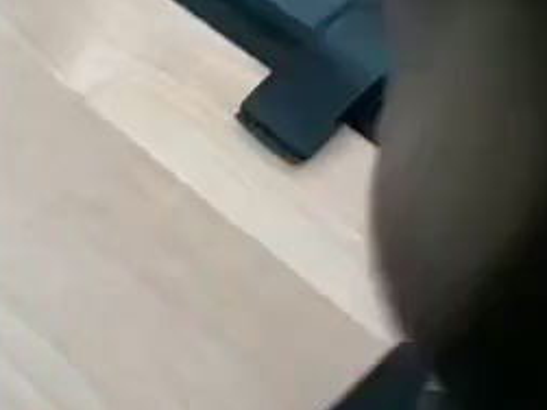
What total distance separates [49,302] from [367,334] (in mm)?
84

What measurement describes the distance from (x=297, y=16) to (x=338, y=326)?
107mm

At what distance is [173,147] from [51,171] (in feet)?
0.114

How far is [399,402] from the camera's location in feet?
0.262

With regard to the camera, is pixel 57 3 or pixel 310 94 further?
pixel 57 3

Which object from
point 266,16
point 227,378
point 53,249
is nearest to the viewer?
point 227,378

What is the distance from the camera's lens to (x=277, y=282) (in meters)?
0.192

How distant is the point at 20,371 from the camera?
7.43 inches

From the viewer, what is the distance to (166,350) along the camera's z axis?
0.187m

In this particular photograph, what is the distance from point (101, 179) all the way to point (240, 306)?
0.057 meters

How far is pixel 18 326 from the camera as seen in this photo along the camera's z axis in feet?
0.639

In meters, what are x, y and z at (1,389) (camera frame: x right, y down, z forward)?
(-0.066, 0.046, 0.187)

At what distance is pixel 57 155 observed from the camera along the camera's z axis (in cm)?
21.9

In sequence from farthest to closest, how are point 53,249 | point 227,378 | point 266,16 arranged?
1. point 266,16
2. point 53,249
3. point 227,378

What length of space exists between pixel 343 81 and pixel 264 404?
95mm

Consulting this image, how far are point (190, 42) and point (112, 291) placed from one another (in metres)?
0.085

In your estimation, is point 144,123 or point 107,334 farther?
point 144,123

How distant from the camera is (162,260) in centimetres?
19.9

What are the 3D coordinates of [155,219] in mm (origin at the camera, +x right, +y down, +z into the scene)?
(-31, 4, 205)

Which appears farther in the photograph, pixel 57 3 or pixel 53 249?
pixel 57 3

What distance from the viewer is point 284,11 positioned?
238 millimetres

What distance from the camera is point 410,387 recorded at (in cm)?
8.3

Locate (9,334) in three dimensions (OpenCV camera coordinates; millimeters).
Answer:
(-66, 34, 194)
